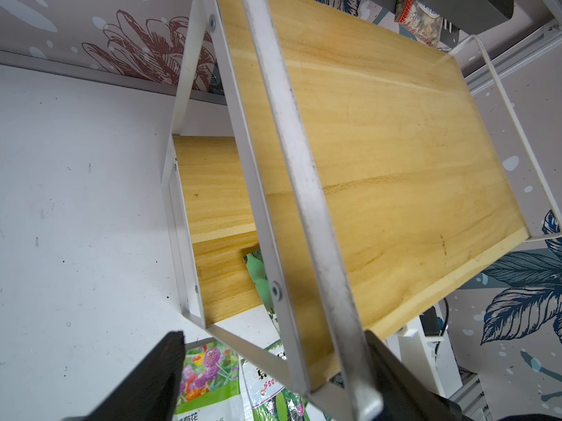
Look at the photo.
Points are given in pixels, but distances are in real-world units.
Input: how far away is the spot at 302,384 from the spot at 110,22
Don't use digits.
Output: Five hundred twenty millimetres
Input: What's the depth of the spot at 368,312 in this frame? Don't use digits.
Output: One hundred twenty-six millimetres
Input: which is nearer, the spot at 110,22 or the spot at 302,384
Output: The spot at 302,384
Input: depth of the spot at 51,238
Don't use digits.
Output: Three hundred nine millimetres
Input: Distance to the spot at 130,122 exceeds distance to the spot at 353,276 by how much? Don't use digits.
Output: Two hundred seventy-four millimetres
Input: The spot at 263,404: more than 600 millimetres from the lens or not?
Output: No
